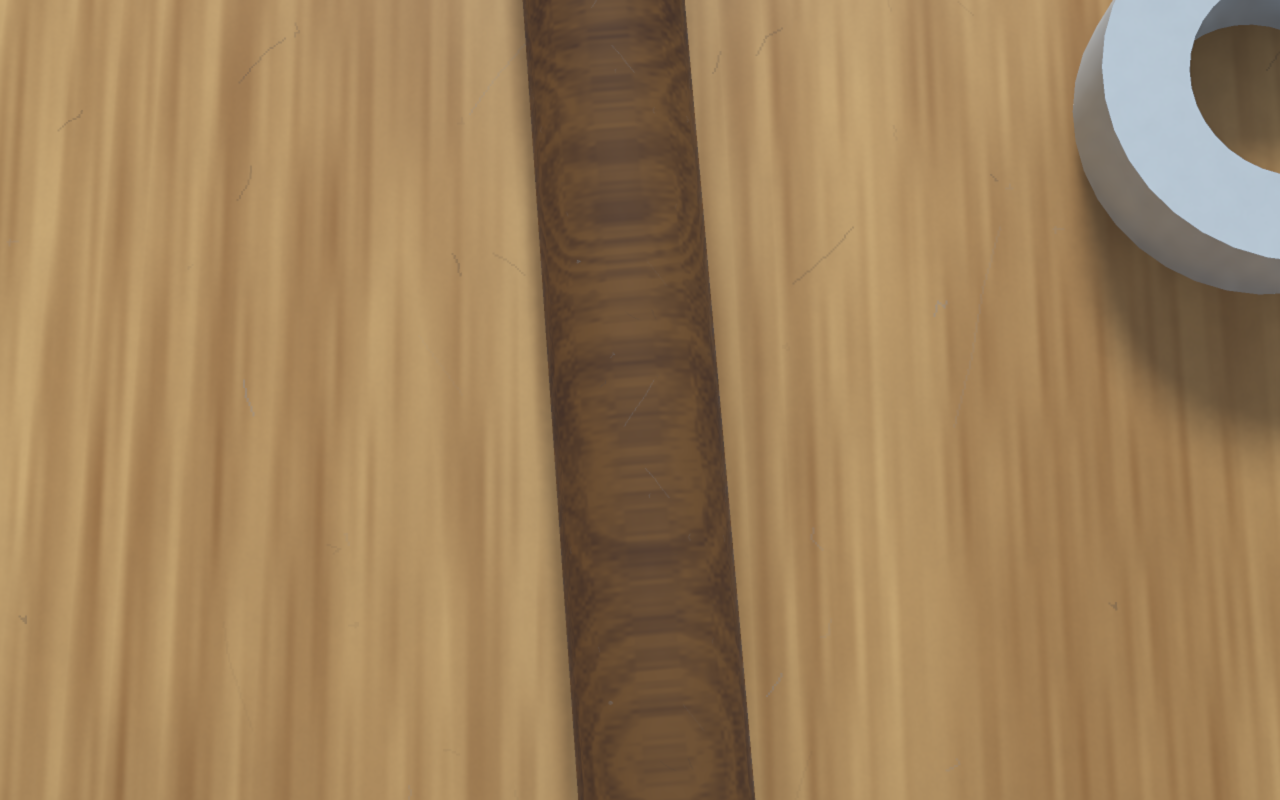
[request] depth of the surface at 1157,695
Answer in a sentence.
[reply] In camera coordinates, the surface at 1157,695 has a depth of 0.272 m.
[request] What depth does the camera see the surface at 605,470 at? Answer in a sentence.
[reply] The estimated depth of the surface at 605,470 from the camera is 0.254 m.
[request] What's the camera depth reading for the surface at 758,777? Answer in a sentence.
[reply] Measured from the camera, the surface at 758,777 is 0.269 m away.
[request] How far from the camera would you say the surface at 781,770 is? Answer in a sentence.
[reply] The z-distance from the camera to the surface at 781,770 is 0.270 m.
